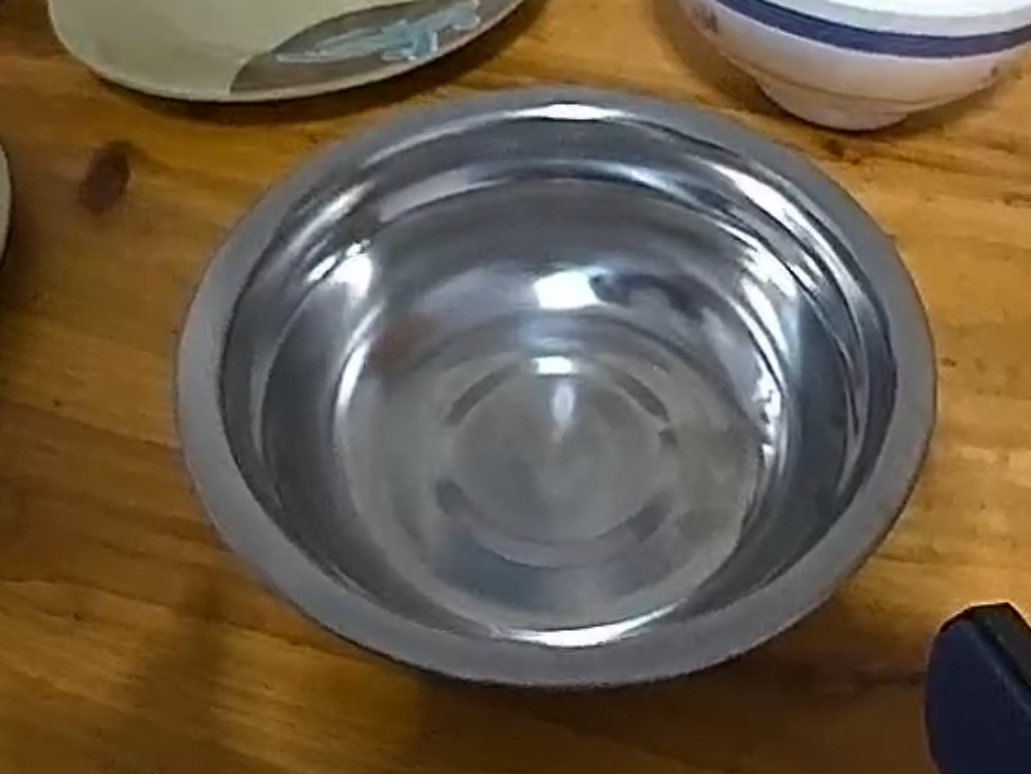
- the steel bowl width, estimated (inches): 5.0
